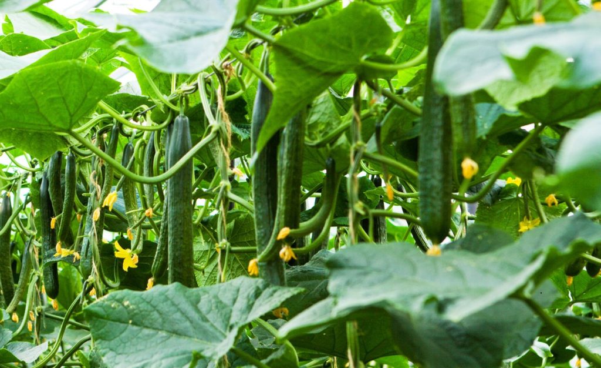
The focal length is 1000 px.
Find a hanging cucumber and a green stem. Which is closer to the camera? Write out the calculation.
Hanging cucumber: pixel (265, 186), depth: about 148.1 cm
Green stem: pixel (143, 177), depth: about 169.3 cm
Comparison: 148.1 < 169.3
Closer to the camera: hanging cucumber
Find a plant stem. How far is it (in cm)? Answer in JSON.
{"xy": [399, 66], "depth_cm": 135.6}
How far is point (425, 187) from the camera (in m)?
1.250
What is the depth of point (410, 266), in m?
1.188
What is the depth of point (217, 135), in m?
1.670
